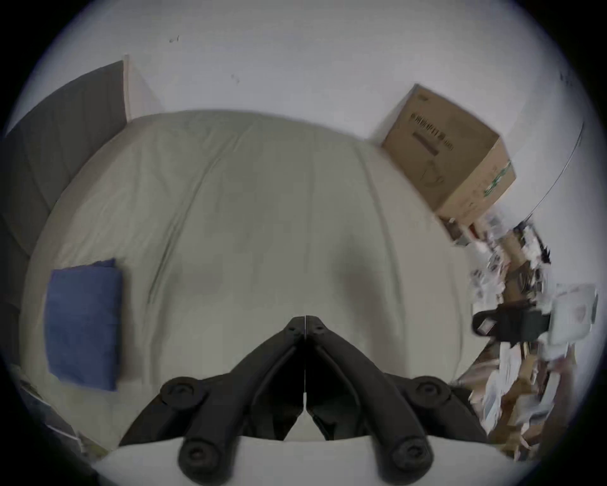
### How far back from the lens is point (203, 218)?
11.6 in

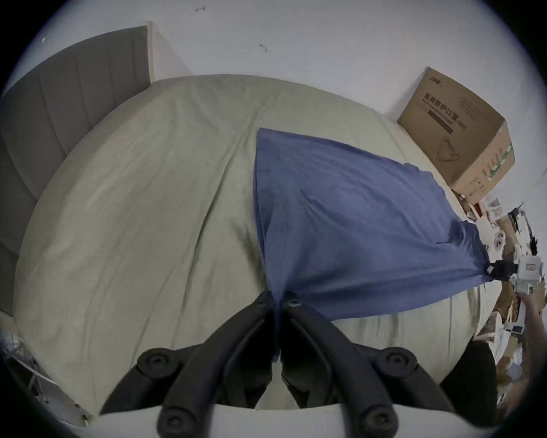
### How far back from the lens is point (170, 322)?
5.2 in

